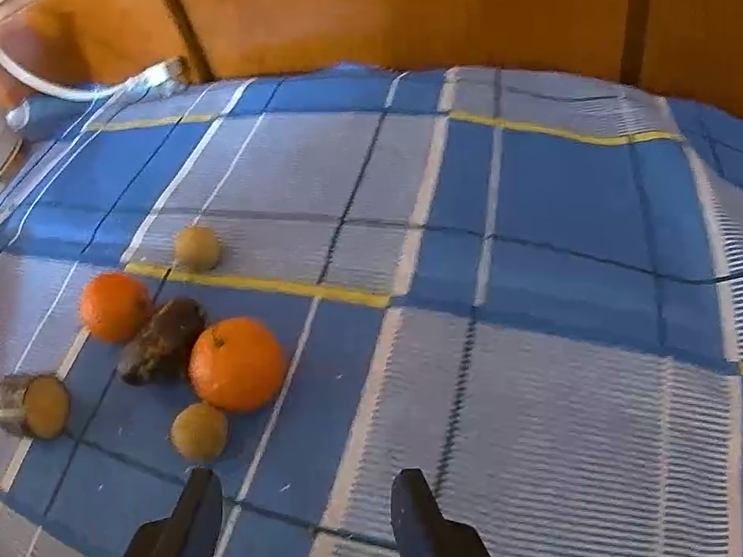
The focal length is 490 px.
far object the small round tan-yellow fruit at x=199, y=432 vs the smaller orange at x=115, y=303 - the smaller orange
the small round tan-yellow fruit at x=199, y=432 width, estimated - 2.4 centimeters
